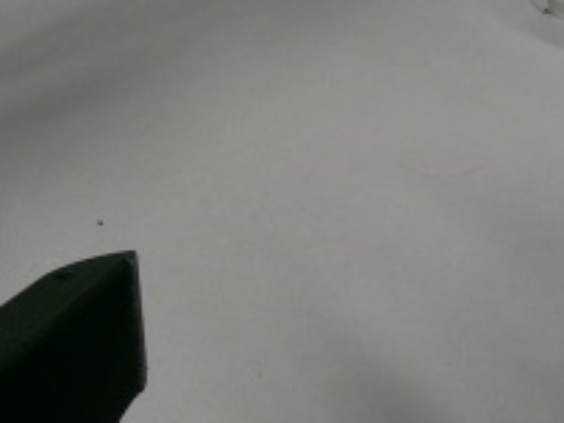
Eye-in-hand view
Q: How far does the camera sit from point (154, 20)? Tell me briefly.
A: About 0.338 m.
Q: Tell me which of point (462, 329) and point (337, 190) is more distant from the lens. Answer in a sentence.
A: My answer is point (337, 190).
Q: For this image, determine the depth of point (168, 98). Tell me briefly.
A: 0.287 m from the camera.
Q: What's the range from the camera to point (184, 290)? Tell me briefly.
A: 0.211 m.
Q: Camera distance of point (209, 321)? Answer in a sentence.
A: The camera is 0.199 m from point (209, 321).
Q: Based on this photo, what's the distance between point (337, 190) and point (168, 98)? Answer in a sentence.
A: My estimate is 0.111 m.
